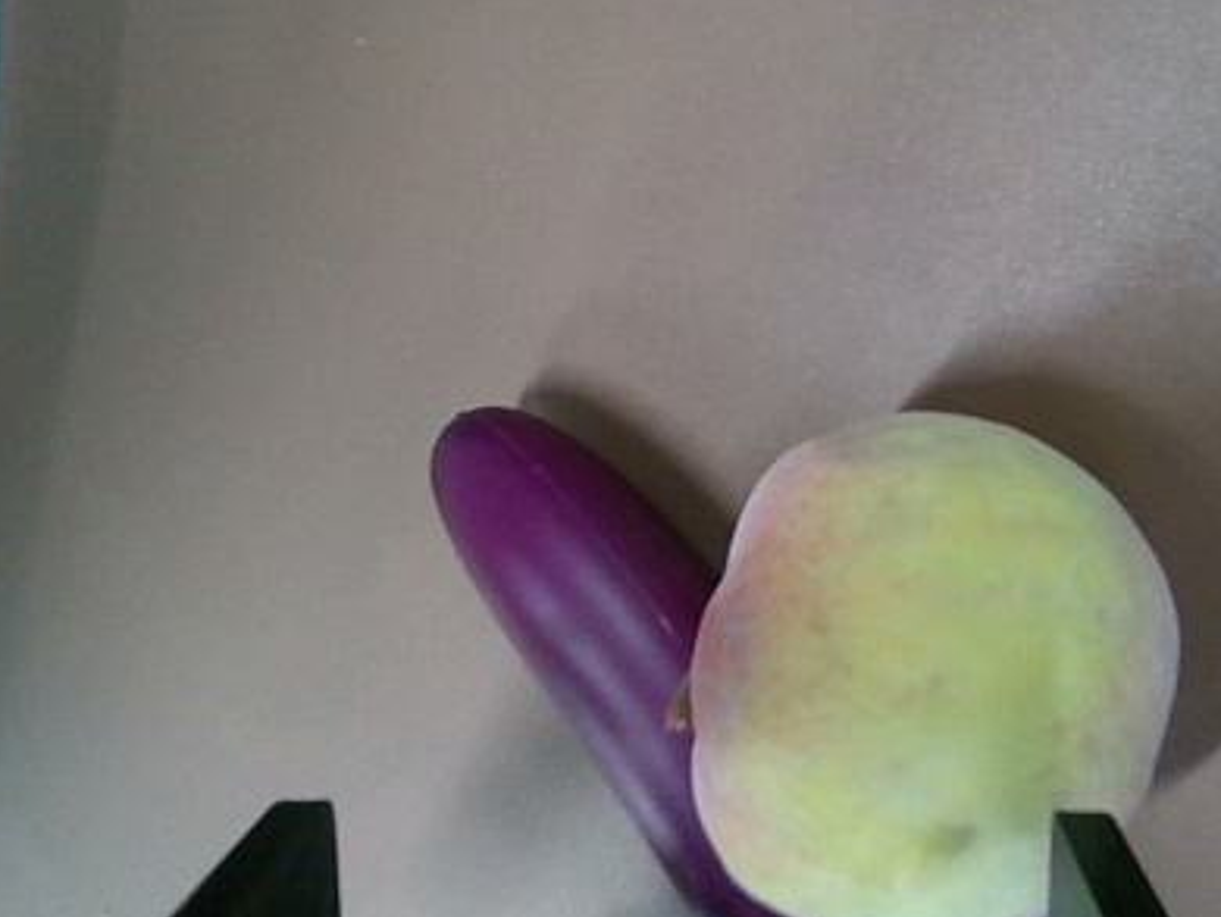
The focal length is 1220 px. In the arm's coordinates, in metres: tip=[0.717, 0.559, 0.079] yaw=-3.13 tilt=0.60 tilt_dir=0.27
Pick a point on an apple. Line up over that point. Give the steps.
Apple: pixel (940, 636)
Spot straight below the gripper: (734, 807)
Offset right in the picture ≈ 0.026 m
Offset up in the picture ≈ 0.029 m
Picture right, in the arm's axes = (cos(yaw), sin(yaw)) = (cos(-3.13), sin(-3.13)) = (-1.000, -0.012)
Picture up, in the arm's axes = (-sin(yaw), cos(yaw)) = (0.012, -1.000)
Move = offset right × picture right + offset up × picture up = 0.026 × (-1.000, -0.012) + 0.029 × (0.012, -1.000) = (-0.026, -0.029) m
Target = tip + move = (0.717, 0.559) + (-0.026, -0.029) = (0.691, 0.530) m
Length of the move = √((-0.026)² + (-0.029)²) = 0.039 m
Lined up to begin with (within 0.02 m)? 0.039 ≥ 0.02, so no
